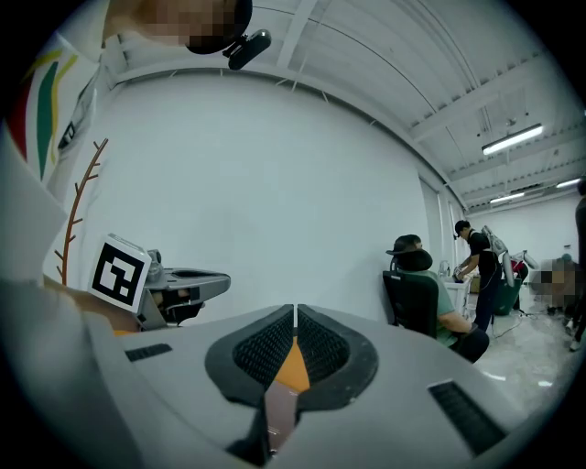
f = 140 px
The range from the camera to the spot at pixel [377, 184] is 46 inches.
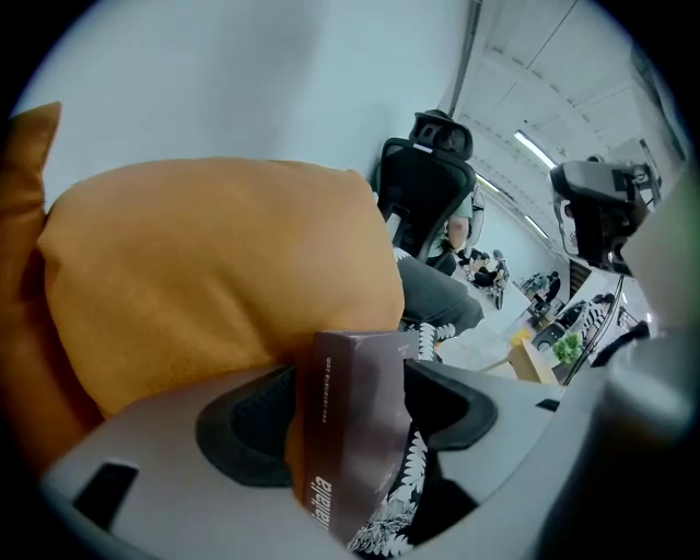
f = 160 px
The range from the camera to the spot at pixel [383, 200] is 35 inches.
